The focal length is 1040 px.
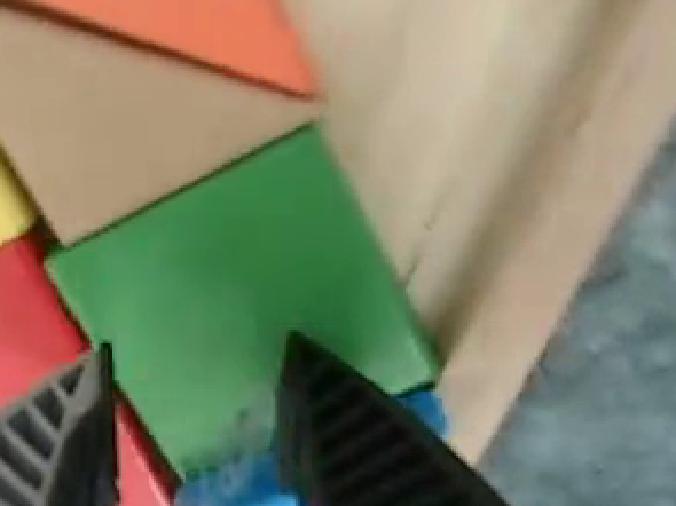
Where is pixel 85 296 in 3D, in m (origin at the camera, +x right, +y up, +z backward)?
(-0.029, -0.005, -0.117)

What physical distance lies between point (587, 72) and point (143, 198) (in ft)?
0.162

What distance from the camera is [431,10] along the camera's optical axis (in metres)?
0.110

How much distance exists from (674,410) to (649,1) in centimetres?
5.2

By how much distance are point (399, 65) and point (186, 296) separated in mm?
35

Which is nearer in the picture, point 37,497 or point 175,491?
point 37,497

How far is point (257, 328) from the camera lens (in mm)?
122

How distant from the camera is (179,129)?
0.111 meters

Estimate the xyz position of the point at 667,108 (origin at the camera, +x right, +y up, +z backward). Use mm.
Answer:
(34, 15, -116)

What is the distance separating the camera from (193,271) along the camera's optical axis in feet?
0.387

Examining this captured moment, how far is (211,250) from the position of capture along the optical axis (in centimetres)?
11.7

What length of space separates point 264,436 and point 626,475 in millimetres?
46

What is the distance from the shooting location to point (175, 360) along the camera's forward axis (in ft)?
0.404

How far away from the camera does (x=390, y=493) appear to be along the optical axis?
0.328 ft

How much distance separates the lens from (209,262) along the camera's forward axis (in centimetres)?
11.8

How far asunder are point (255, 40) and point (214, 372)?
0.041m

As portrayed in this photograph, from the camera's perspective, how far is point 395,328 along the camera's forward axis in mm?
124

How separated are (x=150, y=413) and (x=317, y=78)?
46 mm

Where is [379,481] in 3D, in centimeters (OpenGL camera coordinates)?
(0.4, -2.2, -10.2)
